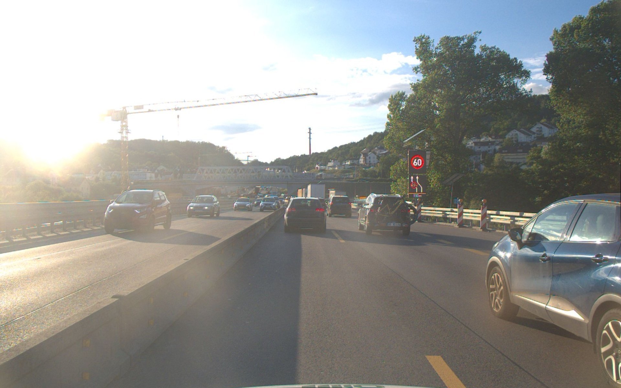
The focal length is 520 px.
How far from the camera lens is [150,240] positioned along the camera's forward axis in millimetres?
17196

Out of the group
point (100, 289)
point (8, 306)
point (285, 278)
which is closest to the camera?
point (8, 306)

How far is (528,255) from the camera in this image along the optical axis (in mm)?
5940

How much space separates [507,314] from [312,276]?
4.26 meters

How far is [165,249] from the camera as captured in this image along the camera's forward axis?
1441 cm

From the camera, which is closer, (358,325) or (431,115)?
(358,325)

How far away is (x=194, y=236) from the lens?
19.3 meters

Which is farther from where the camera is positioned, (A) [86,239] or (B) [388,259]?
(A) [86,239]

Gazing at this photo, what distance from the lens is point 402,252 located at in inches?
565

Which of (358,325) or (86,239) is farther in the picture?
(86,239)

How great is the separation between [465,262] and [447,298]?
4739 mm

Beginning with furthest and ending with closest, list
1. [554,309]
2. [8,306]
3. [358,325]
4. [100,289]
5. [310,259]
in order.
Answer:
[310,259]
[100,289]
[8,306]
[358,325]
[554,309]

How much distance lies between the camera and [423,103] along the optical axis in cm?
7671

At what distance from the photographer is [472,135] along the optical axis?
67549 mm

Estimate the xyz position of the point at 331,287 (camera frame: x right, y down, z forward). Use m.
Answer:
(0.26, 1.54, 8.67)

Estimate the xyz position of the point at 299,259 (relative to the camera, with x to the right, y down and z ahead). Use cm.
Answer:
(-38, 156, 1240)

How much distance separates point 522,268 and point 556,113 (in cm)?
7072

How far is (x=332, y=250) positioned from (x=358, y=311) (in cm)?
772

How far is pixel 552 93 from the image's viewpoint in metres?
69.0

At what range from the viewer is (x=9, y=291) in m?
7.98

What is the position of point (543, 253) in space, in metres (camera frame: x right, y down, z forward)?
(2.44, 0.64, 5.60)

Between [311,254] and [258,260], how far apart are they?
184 cm

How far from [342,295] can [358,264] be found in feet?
11.9
